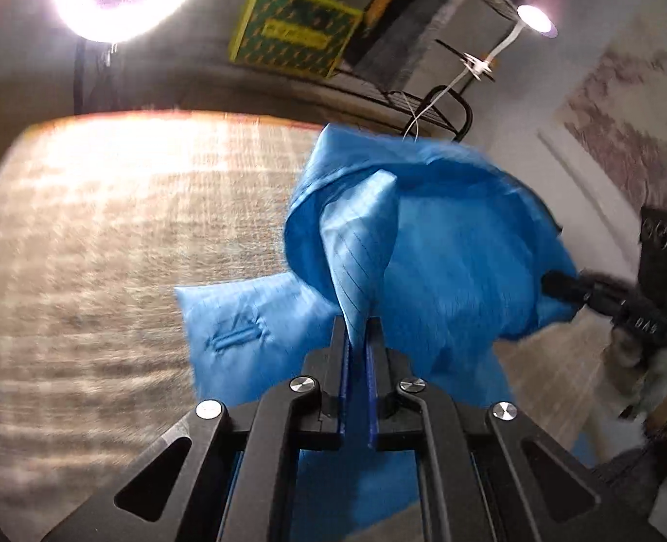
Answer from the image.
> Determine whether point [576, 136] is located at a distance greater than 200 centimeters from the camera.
nope
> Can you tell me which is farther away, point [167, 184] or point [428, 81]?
point [428, 81]
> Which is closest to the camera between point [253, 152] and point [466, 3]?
point [253, 152]
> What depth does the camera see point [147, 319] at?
roughly 20.8 centimeters
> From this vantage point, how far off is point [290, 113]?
roughly 109.9 centimeters
